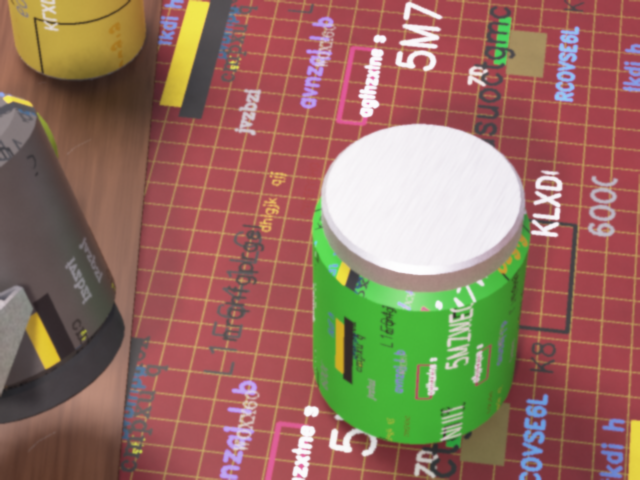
### At what distance from the camera does the spot at pixel column 38, row 15 appear? A rough figure will do.
93 cm.

### Please determine how far apart the spot at pixel column 363, row 371 and the jar at column 418, row 282 are. A rough figure will do.
6 cm.

### Check whether the jar at column 418, row 282 lies at a greater depth than the spot at pixel column 351, row 4.
Nope.

### Distance of the spot at pixel column 373, row 367 relative to the spot at pixel column 38, row 15? A rough figure will do.
27 cm.

### How much distance separates the camera from the spot at pixel column 373, row 367? A rough figure will do.
78 cm.

### I want to know how far the spot at pixel column 629, row 245 is from the spot at pixel column 351, row 4. A rough figure will do.
21 cm.

### Tell me how far into the scene the spot at pixel column 515, row 385 sits, measured from the camera. A rough figure will do.
84 cm.

